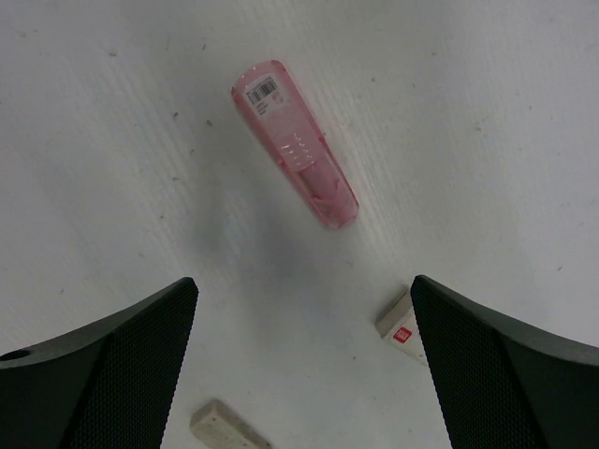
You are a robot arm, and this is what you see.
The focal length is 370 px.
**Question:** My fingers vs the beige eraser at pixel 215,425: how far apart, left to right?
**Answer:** left: 5 cm

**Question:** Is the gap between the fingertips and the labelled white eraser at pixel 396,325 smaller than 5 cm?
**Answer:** no

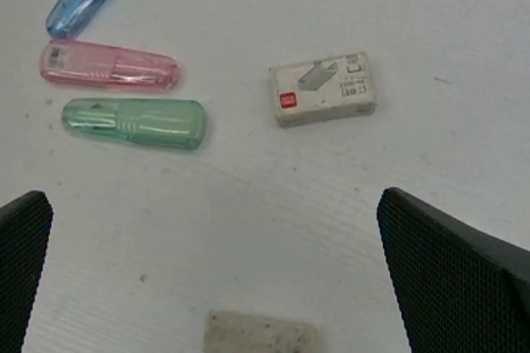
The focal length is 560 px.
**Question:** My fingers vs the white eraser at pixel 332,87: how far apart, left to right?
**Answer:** right: 6 cm

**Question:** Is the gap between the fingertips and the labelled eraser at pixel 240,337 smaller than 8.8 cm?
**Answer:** no

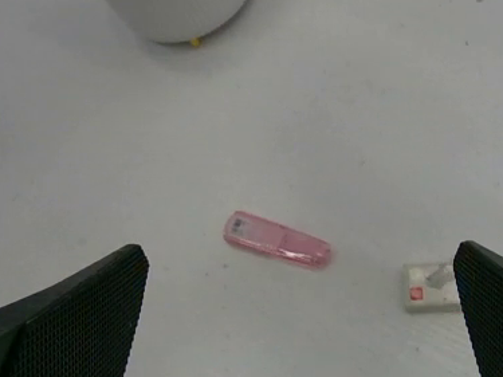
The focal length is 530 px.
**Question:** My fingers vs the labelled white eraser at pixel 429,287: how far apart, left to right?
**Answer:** right: 8 cm

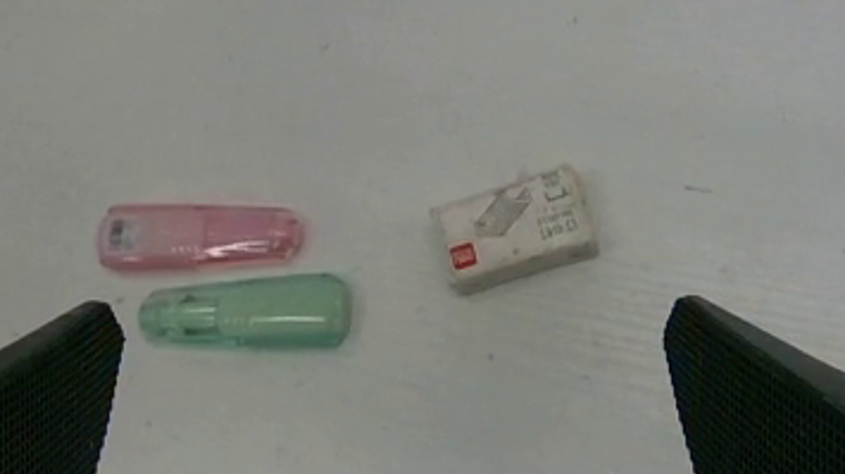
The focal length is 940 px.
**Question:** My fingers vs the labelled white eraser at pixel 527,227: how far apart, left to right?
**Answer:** right: 5 cm

